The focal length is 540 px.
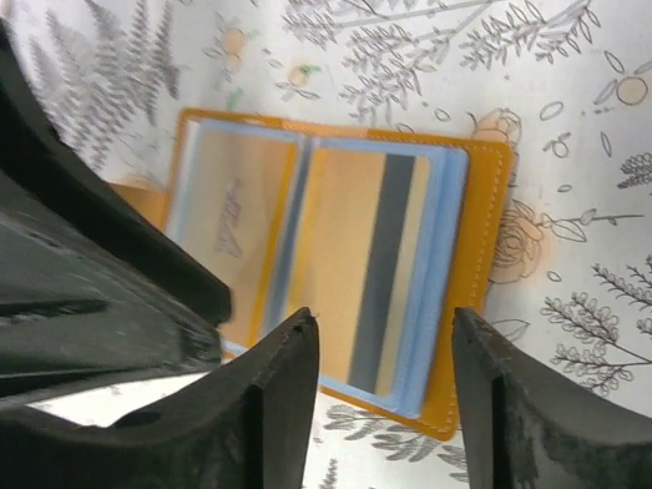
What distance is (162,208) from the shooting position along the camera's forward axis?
27.0 centimetres

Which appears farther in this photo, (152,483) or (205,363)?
(205,363)

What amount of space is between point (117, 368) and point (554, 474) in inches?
5.16

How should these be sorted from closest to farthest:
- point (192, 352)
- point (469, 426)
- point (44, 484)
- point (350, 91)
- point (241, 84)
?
point (44, 484) < point (469, 426) < point (192, 352) < point (350, 91) < point (241, 84)

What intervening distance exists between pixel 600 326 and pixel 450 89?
0.326ft

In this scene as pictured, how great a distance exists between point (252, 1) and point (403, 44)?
81mm

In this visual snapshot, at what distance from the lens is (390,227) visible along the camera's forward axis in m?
0.191

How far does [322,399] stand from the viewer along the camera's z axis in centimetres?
22.0

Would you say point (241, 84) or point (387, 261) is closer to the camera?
point (387, 261)

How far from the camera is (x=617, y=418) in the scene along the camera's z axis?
7.0 centimetres

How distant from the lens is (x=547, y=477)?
0.198 ft

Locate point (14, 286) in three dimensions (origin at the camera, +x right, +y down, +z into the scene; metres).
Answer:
(-0.080, 0.011, 0.148)

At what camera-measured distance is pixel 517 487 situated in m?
0.076

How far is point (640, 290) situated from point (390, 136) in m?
0.102

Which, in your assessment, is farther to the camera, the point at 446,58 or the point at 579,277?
the point at 446,58

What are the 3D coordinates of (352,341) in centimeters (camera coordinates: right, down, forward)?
(1.0, 3.5, 19.8)

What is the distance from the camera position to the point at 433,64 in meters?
0.201

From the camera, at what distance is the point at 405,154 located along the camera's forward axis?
0.191m

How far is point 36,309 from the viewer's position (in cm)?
15.0

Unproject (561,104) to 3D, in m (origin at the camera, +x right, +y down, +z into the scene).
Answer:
(0.080, -0.048, 0.175)

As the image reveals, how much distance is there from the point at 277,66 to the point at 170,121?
66 mm

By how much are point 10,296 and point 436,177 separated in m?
0.130

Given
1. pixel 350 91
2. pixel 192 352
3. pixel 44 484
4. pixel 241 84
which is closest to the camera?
pixel 44 484
